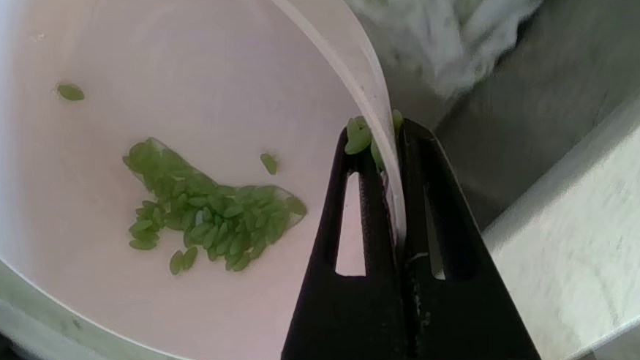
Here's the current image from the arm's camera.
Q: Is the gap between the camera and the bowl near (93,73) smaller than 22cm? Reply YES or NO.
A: YES
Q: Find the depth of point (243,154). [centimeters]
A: 16.9cm
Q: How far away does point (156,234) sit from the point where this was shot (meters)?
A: 0.181m
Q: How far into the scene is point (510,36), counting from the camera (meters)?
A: 0.393m
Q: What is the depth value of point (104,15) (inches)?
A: 5.8in
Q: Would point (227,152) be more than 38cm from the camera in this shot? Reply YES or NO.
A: NO
